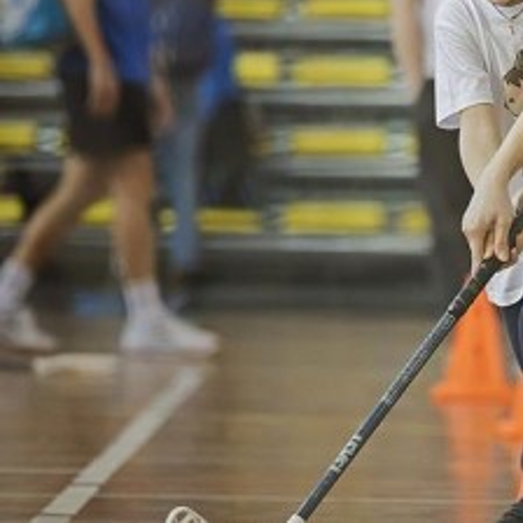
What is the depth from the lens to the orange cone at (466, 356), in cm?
1169.8
